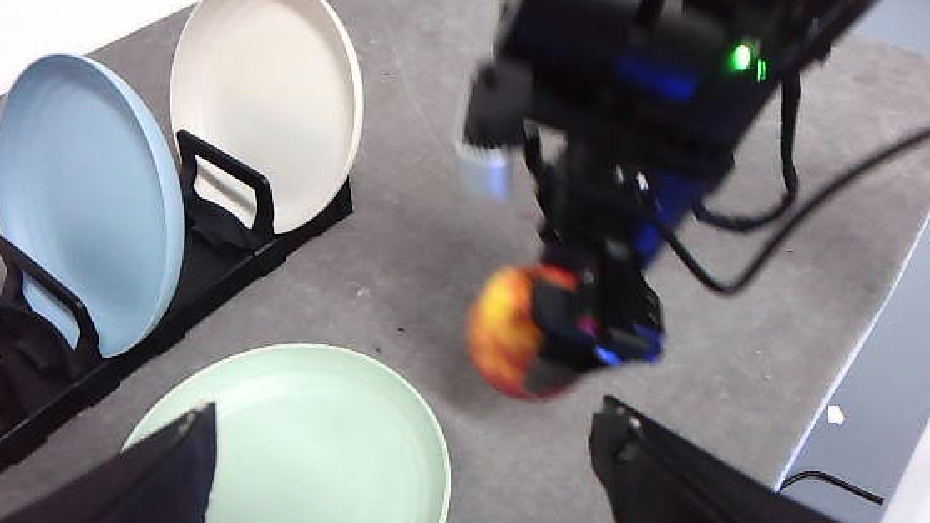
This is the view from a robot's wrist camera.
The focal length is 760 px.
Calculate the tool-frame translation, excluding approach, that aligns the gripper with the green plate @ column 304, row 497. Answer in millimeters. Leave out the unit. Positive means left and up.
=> 63, -215
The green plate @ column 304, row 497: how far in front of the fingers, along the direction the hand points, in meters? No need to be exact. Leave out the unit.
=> 0.27
